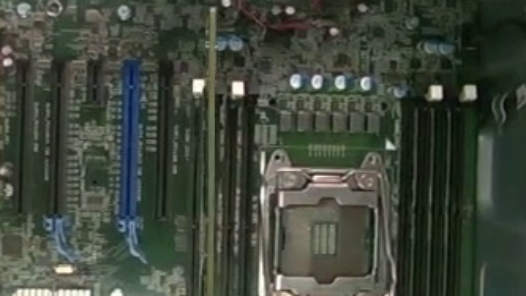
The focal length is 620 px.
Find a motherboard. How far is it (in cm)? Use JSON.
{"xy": [139, 198], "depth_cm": 36.3}
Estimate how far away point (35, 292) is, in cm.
35.5
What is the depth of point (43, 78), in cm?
36.1
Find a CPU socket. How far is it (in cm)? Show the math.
Location: (326, 252)
Endpoints: (259, 238), (390, 236)
Size in pixels = √((390 - 259)² + (238 - 236)²) = 131 px
Actual size ≈ 7.7 cm
Distance from the camera = focal length · actual size / size in pixels = 620 · 7.7 / 131 = 36.4 cm
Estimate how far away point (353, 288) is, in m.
0.36
